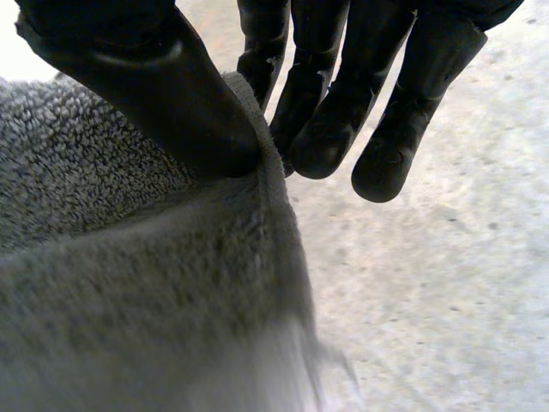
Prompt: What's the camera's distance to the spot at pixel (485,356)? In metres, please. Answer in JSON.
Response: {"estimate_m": 0.516}

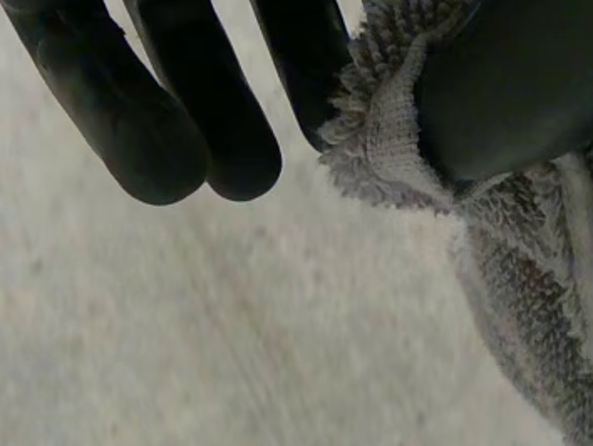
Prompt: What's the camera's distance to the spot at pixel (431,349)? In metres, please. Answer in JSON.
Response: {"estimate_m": 0.719}

